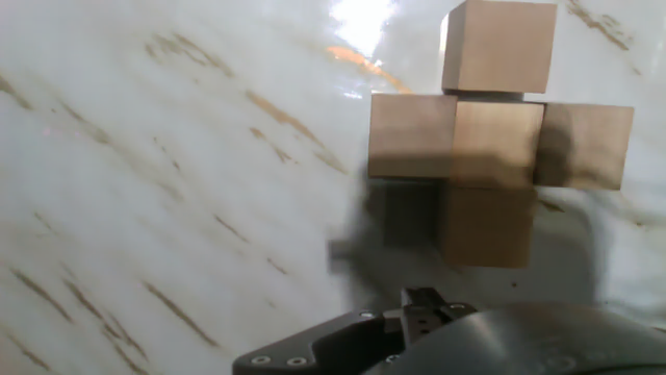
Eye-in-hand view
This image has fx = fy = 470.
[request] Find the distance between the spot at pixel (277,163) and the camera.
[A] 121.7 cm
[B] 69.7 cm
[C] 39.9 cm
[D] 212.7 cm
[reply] [C] 39.9 cm
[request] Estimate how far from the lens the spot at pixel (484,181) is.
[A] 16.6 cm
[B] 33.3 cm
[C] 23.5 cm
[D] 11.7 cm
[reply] [B] 33.3 cm
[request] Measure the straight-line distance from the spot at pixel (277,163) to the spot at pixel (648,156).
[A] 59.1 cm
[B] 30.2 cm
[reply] [B] 30.2 cm
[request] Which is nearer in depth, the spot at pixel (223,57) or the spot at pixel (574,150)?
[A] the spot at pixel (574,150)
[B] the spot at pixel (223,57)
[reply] [A] the spot at pixel (574,150)
